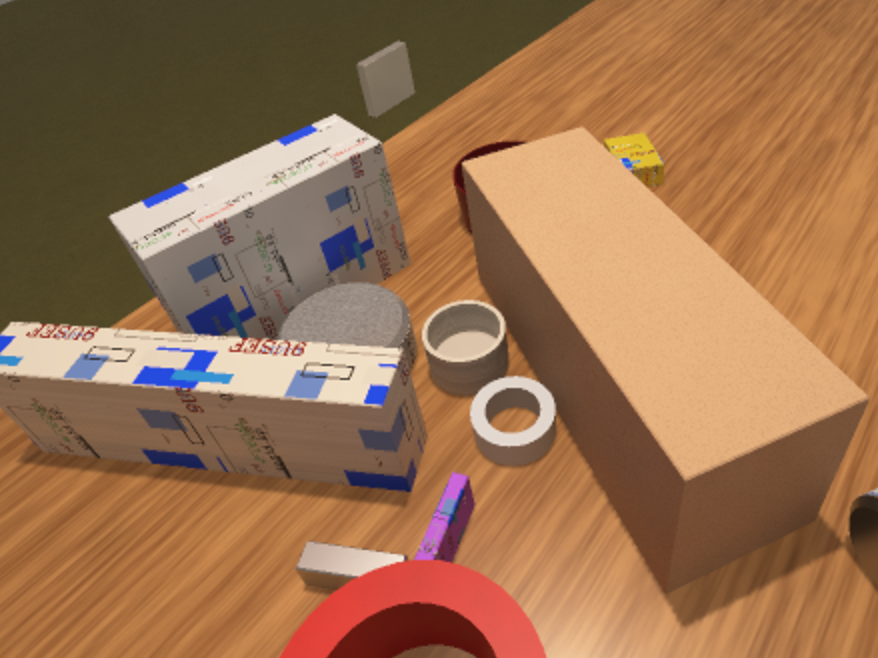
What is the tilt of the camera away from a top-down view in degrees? 45
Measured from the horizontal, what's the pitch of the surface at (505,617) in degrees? 0
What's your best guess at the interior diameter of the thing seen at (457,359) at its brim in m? 0.046
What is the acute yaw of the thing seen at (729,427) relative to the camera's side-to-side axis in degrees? 72
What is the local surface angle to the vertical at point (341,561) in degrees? 90
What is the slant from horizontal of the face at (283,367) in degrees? 0
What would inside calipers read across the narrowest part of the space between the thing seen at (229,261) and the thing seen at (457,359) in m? 0.084
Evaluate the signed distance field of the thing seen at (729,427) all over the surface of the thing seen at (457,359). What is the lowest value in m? 0.008
